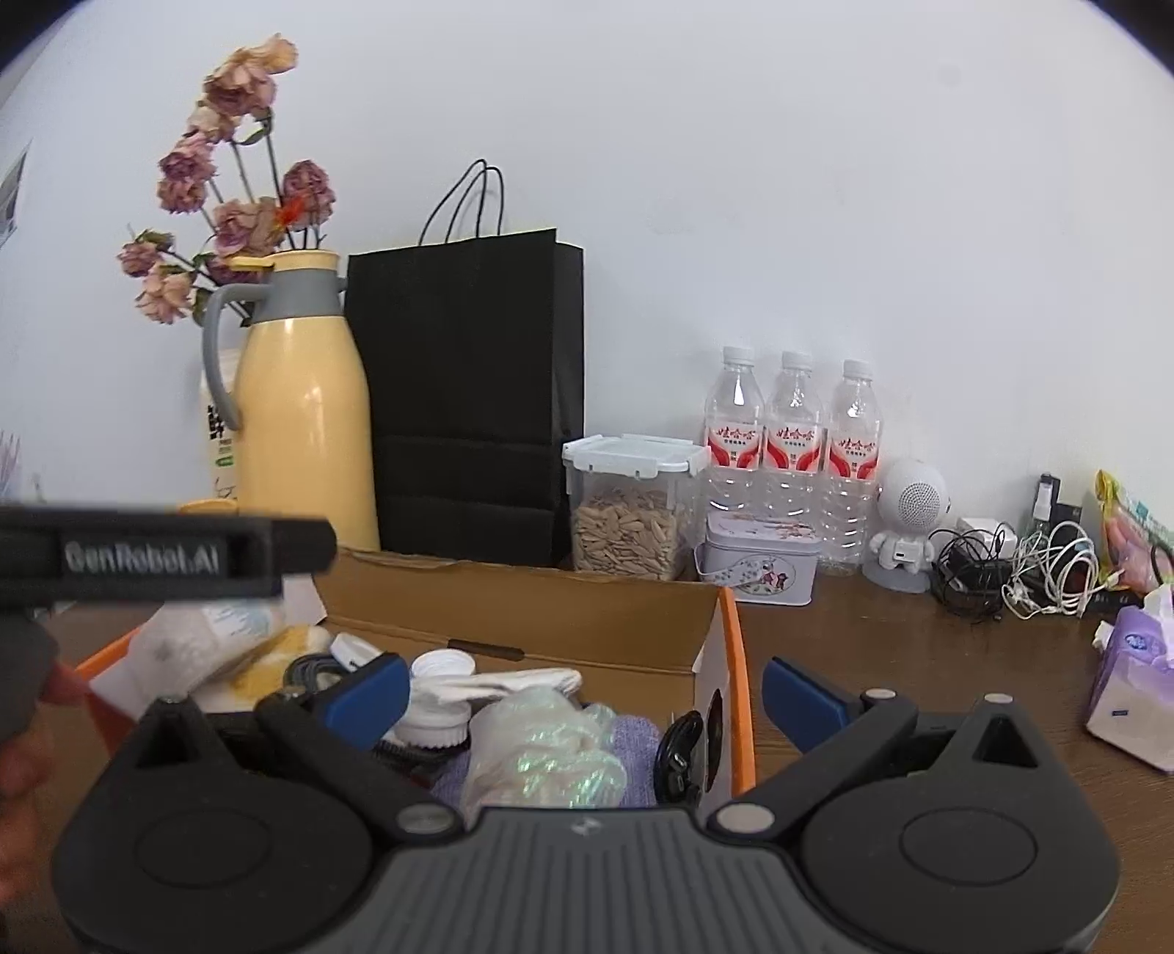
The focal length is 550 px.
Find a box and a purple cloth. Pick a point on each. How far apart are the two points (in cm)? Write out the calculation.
Box: at (633, 488), depth ~ 46.9 cm
Purple cloth: at (633, 737), depth ~ 25.3 cm
Offset across the image ~ 13.7 cm
Depth offset = 46.9 - 25.3 = 21.6 cm
Distance = sqrt(offset across the image**2 + depth offset**2) = sqrt(13.7**2 + 21.6**2) = 25.6 cm
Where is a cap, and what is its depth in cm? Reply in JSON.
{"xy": [735, 356], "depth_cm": 51.7}
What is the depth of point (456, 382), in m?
0.509
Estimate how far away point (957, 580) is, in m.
0.489
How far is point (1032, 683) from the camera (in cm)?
32.2
